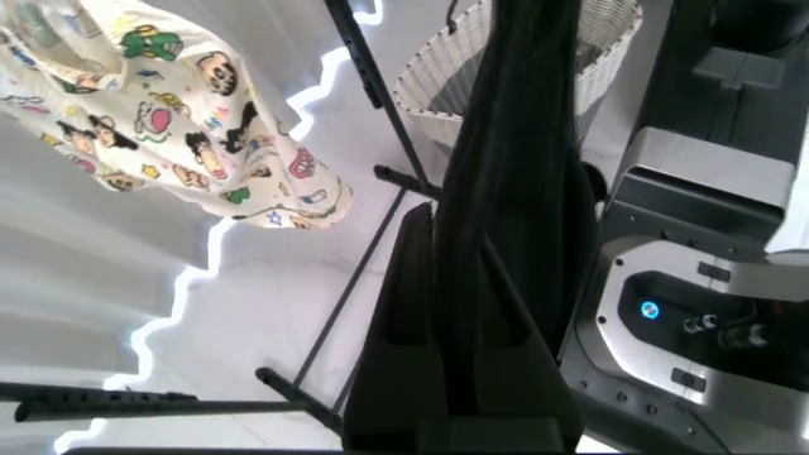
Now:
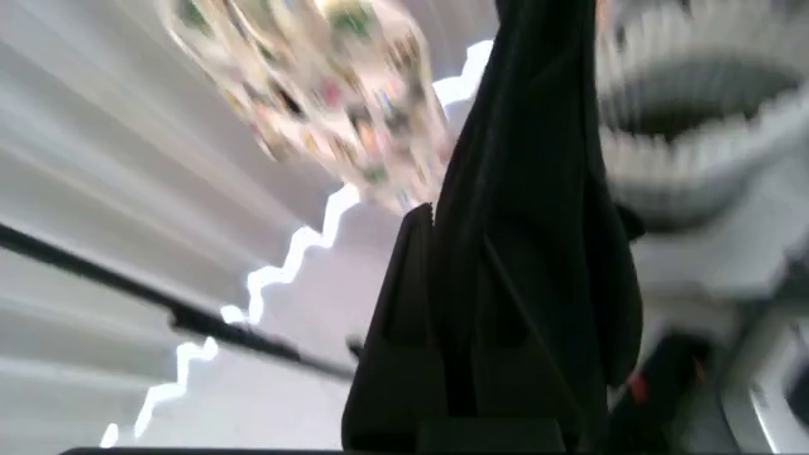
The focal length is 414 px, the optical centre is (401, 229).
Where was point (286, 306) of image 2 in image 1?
[178, 351]
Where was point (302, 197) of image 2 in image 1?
[176, 236]
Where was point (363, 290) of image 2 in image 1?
[262, 315]
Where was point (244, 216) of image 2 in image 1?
[107, 268]
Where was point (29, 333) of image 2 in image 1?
out of view
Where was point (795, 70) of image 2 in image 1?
[591, 43]
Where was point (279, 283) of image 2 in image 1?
[165, 328]
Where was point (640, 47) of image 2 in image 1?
[471, 35]
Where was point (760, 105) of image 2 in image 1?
[575, 75]
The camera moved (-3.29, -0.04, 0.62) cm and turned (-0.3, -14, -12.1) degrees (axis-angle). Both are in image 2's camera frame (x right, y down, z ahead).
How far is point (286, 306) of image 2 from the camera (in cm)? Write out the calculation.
Same point in image 1: (178, 351)
Lens distortion: small
Corrected for the turn = (178, 351) rotated by (0.3, 14, 12.1) degrees = (277, 302)
Disparity in x = 277 - 286 = -9 px, too small to triangulate
Depth ≈ 143.6 cm
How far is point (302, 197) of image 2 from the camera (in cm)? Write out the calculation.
Same point in image 1: (176, 236)
Lens distortion: small
Corrected for the turn = (176, 236) rotated by (0.3, 14, 12.1) degrees = (296, 200)
Disparity in x = 296 - 302 = -6 px, too small to triangulate
Depth ≈ 146.1 cm
